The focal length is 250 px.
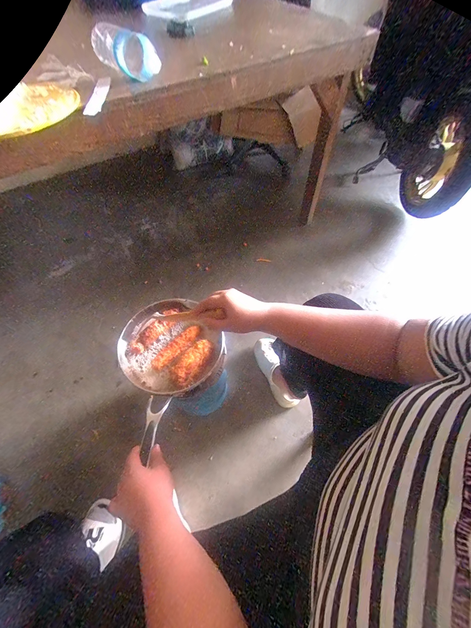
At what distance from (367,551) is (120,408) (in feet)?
2.973

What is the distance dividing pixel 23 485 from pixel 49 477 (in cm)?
6.7

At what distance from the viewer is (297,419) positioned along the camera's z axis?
873 millimetres

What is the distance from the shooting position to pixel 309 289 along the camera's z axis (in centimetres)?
115.9

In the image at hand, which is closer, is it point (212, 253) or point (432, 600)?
point (432, 600)

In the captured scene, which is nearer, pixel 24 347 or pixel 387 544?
pixel 387 544

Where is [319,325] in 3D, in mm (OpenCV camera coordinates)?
(134, 19, 404)

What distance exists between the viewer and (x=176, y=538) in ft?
1.062

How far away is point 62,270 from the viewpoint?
113.4 centimetres

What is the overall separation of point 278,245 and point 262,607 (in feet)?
4.148

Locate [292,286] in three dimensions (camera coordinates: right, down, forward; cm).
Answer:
(26.0, -12.6, 116.9)

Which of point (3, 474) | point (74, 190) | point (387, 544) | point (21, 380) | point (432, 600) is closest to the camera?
point (432, 600)

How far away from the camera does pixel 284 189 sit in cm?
152.3

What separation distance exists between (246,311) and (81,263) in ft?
3.428

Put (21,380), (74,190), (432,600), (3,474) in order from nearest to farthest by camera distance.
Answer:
(432,600), (3,474), (21,380), (74,190)

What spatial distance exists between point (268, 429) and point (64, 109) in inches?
38.84

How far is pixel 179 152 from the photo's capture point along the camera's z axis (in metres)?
1.504

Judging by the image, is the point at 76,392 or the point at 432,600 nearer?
the point at 432,600

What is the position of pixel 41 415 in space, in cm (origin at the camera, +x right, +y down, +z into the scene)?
(-67.5, 35.2, 88.5)

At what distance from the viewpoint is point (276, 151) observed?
1.376 m

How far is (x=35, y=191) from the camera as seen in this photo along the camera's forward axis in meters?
0.999

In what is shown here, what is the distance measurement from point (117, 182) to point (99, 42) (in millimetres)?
507

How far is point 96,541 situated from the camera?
642 mm
